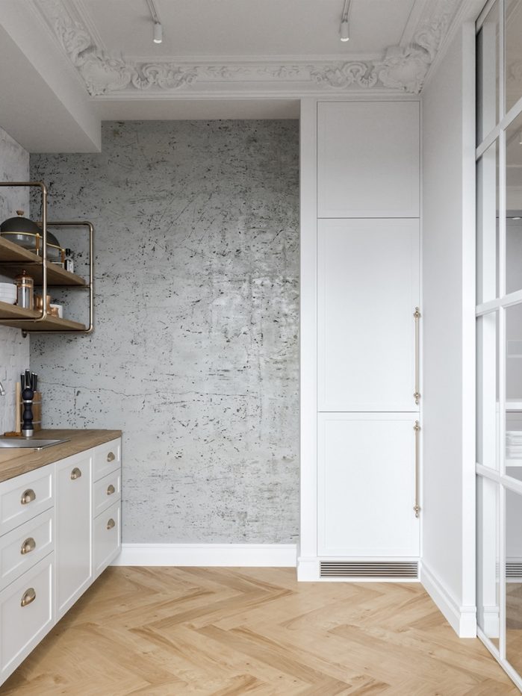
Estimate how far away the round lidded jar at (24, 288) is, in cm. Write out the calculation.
Edge pixels: (24, 271), (25, 309)
Real span: about 17.7 cm
Apparent span = sqrt((25 - 24)^2 + (309 - 271)^2) = 38 px
Focal length: about 630 px
Depth = focal length * real span / apparent span = 630 * 17.7 / 38 = 293.4 cm
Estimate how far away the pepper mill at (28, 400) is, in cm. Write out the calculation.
Edge pixels: (28, 370), (28, 438)
Real span: about 37.0 cm
Apparent span = 438 - 370 = 68 px
Depth = focal length * real span / apparent span = 630 * 37.0 / 68 = 342.8 cm
